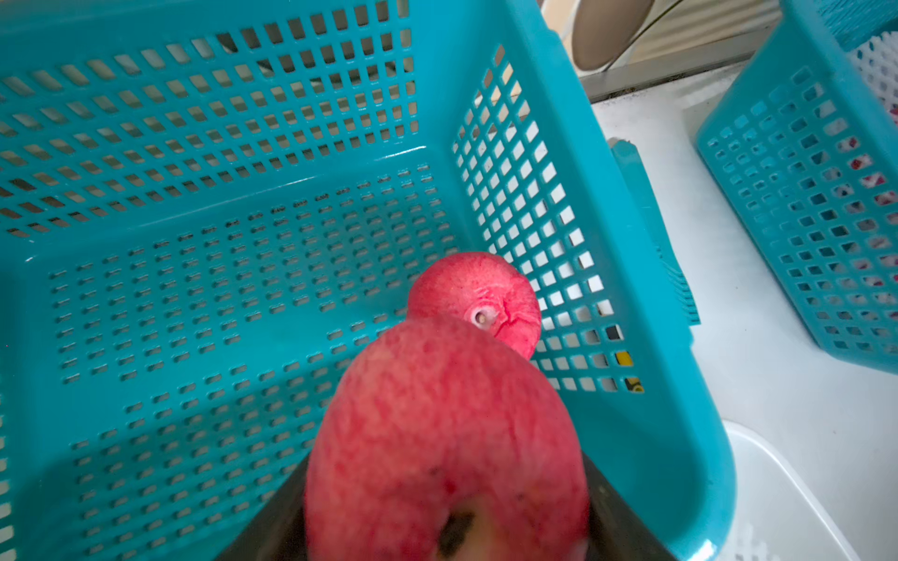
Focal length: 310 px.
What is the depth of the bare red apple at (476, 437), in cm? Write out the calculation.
Actual size: about 5.9 cm
Endpoints: (316, 437), (577, 437)
Apparent size = 577 - 316 = 261 px
Distance = focal length * actual size / apparent size = 310 * 5.9 / 261 = 7.0 cm
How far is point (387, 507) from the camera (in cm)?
6.1
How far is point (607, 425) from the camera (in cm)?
14.6
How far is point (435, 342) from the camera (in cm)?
7.4
